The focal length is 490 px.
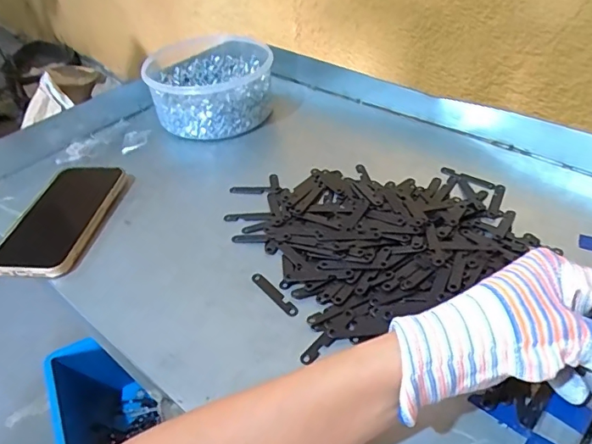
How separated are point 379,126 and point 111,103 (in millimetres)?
336

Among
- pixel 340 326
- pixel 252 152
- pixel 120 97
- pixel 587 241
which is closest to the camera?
pixel 340 326

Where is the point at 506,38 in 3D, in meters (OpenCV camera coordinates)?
(0.496, -0.432, 1.147)

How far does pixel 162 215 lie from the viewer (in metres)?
0.454

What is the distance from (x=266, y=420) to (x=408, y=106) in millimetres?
415

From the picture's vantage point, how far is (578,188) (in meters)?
0.441

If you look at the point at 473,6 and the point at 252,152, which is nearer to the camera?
the point at 252,152

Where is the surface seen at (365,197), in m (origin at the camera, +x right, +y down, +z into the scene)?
(0.062, -0.021, 0.432)

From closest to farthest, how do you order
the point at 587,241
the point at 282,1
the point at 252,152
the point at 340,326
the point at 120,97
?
the point at 340,326 → the point at 587,241 → the point at 252,152 → the point at 120,97 → the point at 282,1

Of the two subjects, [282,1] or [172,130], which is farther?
[282,1]

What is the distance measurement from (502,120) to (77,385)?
110.4cm

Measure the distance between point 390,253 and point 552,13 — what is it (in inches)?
38.49

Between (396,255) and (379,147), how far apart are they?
0.572 ft

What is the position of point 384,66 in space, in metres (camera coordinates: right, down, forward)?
(0.262, -0.460, 1.440)

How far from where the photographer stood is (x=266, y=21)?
65.43 inches

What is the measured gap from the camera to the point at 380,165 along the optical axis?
486mm

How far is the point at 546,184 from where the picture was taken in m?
0.450

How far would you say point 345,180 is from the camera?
0.469m

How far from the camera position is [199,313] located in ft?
1.177

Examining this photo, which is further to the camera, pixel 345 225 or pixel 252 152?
pixel 252 152

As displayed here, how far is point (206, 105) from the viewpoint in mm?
533

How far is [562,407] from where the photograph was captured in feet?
0.839

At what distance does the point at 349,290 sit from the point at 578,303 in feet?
0.503
